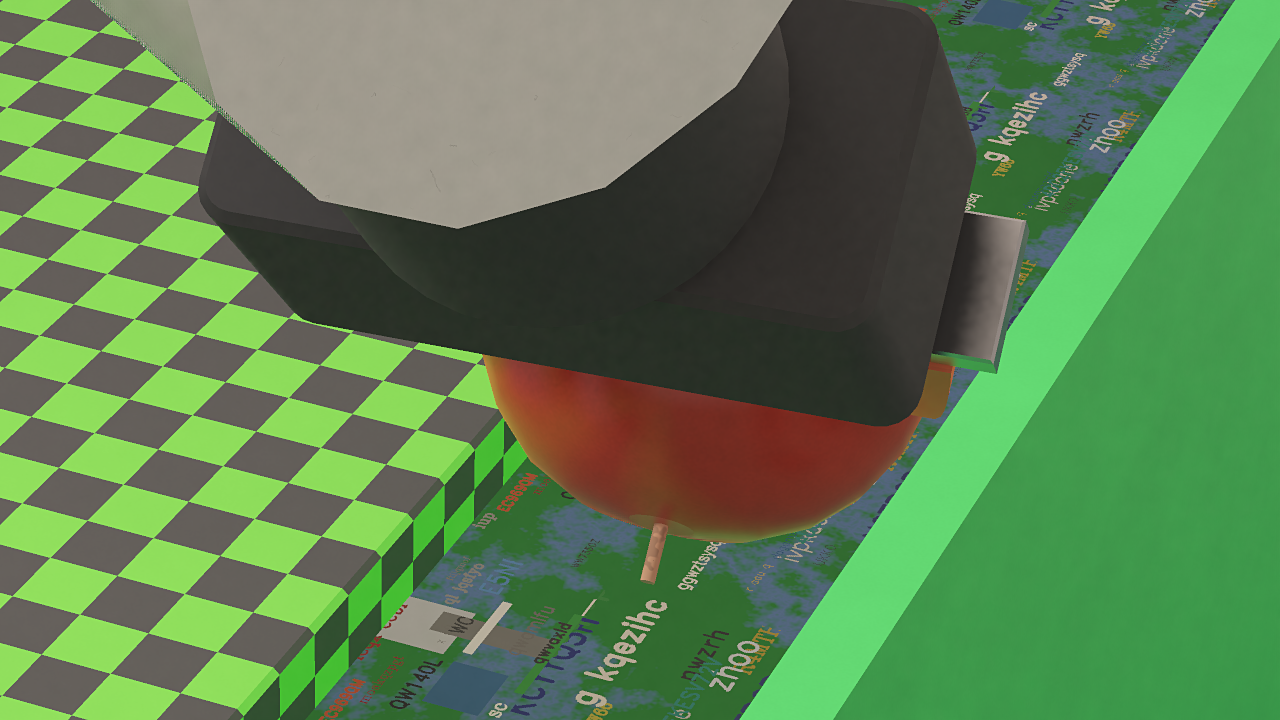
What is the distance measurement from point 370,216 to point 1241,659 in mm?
974

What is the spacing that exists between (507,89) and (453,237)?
0.098 metres

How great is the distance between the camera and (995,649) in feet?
3.710

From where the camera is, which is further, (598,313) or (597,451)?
(597,451)

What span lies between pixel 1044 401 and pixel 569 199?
0.578 metres

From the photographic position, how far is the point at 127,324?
4.460 ft

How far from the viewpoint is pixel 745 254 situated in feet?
1.969

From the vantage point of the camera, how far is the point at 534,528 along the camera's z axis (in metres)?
2.519

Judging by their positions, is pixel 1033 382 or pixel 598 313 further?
pixel 1033 382

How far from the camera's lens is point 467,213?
1.549 feet

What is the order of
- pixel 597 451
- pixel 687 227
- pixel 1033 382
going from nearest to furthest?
pixel 687 227, pixel 597 451, pixel 1033 382

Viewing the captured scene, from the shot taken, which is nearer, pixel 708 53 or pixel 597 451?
pixel 708 53

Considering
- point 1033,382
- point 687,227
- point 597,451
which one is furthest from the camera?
point 1033,382

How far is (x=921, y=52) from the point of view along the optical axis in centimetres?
60.4

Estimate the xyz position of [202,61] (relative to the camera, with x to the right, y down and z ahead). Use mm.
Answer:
(-46, -32, 444)

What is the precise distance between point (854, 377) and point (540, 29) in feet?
0.532

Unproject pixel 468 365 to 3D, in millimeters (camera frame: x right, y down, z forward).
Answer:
(-55, 2, 1344)

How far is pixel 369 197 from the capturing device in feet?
1.520

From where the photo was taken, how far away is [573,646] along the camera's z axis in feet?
7.918

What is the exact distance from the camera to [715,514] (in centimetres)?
70.6

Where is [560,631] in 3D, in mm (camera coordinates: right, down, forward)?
(-46, 157, 2426)

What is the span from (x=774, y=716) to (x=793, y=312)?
40.2cm

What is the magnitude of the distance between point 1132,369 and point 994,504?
0.138 meters
